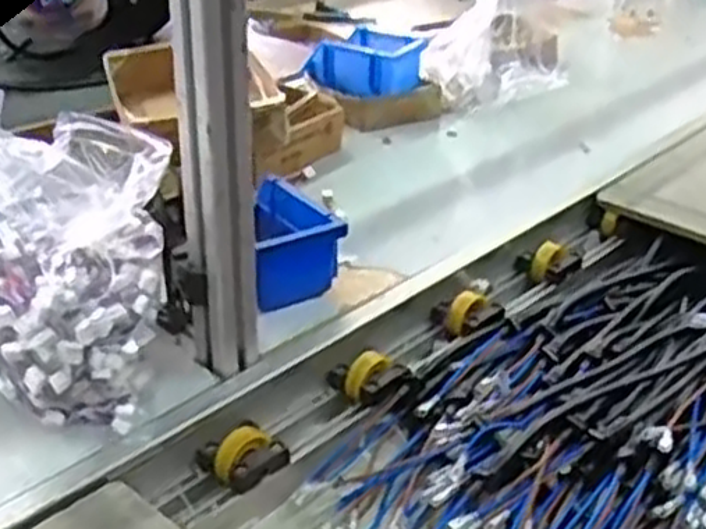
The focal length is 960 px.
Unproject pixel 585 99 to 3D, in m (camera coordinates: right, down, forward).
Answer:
(0.333, -0.236, 1.368)

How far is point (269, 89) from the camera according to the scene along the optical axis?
1.12m

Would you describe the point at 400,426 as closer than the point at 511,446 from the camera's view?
No

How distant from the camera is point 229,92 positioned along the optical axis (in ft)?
2.21

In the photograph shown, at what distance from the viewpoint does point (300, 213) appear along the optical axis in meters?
0.92

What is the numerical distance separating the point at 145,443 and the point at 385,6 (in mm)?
1644

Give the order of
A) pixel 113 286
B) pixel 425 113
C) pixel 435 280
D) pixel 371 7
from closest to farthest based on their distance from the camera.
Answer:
pixel 113 286, pixel 435 280, pixel 425 113, pixel 371 7

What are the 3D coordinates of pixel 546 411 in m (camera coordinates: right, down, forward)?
(0.159, 0.121, 0.787)

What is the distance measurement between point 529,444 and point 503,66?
75.7 centimetres

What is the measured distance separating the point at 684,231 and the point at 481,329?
0.28m

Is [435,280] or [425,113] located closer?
[435,280]

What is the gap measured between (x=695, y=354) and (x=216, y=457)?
0.47m

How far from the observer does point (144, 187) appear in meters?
0.72

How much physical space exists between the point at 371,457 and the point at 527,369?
0.16 meters

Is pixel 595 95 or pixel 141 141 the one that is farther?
pixel 595 95

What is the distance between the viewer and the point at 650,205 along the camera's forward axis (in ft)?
3.53

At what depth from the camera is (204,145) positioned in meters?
0.68

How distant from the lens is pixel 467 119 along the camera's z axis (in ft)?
4.23

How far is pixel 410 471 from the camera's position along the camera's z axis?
762 millimetres

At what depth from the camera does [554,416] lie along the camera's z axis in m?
0.78

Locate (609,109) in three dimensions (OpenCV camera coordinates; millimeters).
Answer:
(366, -222, 1365)

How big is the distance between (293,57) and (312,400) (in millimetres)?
912

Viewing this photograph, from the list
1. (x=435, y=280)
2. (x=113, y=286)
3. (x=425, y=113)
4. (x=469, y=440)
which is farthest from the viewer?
(x=425, y=113)
